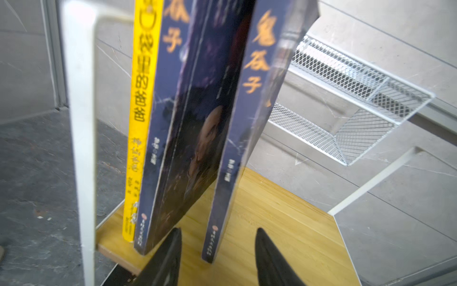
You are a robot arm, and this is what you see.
**To set a block down between the dark-covered book near 283,20 and the yellow book near 141,46 in the image, which side of the yellow book near 141,46 should it go on, left or right?**
Right

**If a divider is placed between the dark-covered book near 283,20 and the yellow book near 141,46, on which side of it in the image does the yellow book near 141,46 end up, right or left?**
Left

